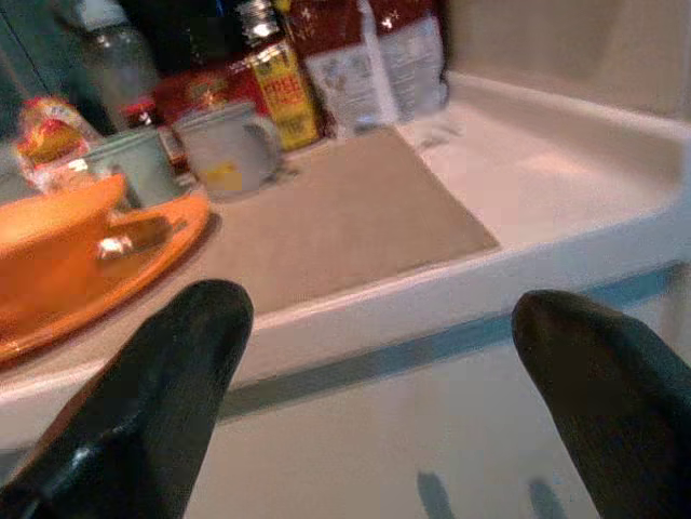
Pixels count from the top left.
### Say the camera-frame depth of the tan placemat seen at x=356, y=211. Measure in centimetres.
33.5 centimeters

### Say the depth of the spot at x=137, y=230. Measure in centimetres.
35.6 centimeters

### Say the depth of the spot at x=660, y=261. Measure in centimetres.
23.8 centimeters

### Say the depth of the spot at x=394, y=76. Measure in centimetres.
50.7 centimeters

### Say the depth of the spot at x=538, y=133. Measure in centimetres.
37.0 centimeters

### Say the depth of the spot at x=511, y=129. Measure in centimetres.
40.2 centimeters

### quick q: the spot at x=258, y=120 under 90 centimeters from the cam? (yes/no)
yes

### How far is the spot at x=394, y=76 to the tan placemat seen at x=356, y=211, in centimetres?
25.0 centimeters

